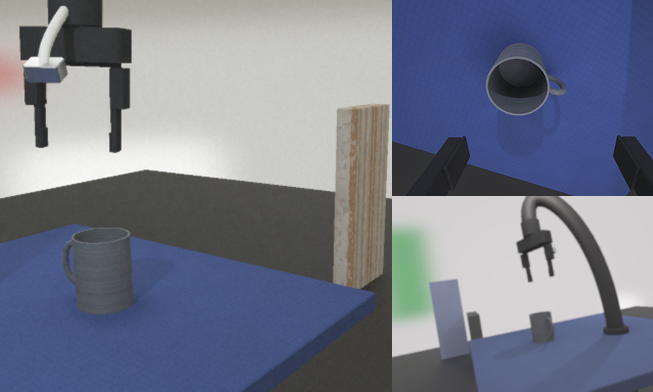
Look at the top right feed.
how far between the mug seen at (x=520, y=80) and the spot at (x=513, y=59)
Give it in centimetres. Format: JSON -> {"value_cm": 4.4}
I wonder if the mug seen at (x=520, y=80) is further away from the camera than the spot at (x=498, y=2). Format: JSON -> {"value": true}
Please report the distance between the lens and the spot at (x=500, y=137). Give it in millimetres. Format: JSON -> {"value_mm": 422}
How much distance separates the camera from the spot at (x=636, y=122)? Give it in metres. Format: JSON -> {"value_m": 0.397}
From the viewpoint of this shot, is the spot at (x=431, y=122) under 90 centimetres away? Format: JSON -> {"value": true}
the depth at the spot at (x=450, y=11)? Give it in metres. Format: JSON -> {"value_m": 0.312}
